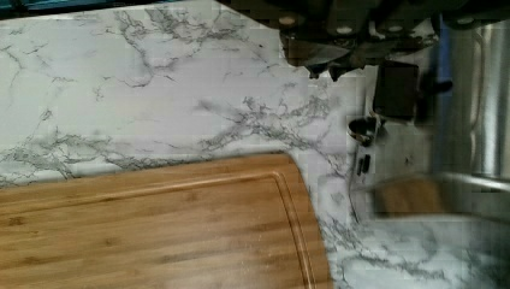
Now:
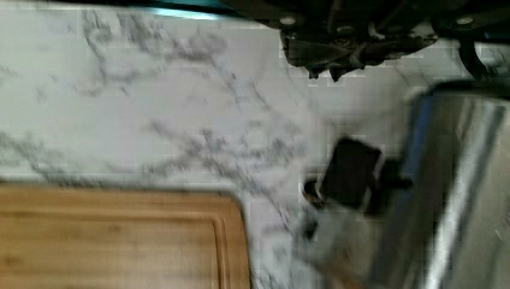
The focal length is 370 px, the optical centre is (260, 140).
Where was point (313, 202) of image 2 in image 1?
[361, 140]
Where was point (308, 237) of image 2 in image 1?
[364, 170]
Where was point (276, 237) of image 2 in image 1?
[330, 184]
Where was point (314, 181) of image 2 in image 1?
[358, 121]
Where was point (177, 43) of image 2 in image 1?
[203, 25]
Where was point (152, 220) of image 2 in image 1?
[221, 184]
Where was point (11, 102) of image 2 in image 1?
[73, 107]
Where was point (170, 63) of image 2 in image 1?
[201, 44]
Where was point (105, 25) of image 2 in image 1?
[137, 22]
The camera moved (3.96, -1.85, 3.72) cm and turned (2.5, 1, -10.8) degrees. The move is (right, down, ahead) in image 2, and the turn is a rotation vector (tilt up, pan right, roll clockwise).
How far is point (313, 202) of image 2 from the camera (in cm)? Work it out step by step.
In image 1: (361, 140)
Lens distortion: small
Without the rotation = (361, 140) rotated by (-2.5, -1, 10.8) degrees = (351, 174)
Disparity in x = 351 - 313 = 38 px
Pixels from centre = 351 - 260 = 91 px
Depth = (focal length * move right - pixels from centre * move ahead) / disparity = (370 * 3.96 - 91 * 3.72) / 38 = (1465.2 - 338.52) / 38 = 1126.68 / 38 = 29.6 cm
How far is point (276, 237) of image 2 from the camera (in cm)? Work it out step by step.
In image 1: (330, 184)
Lens distortion: small
Without the rotation = (330, 184) rotated by (-2.5, -1, 10.8) degrees = (313, 212)
Disparity in x = 313 - 276 = 37 px
Pixels from centre = 313 - 260 = 53 px
Depth = (focal length * move right - pixels from centre * move ahead) / disparity = (370 * 3.96 - 53 * 3.72) / 37 = (1465.2 - 197.16) / 37 = 1268.04 / 37 = 34.3 cm
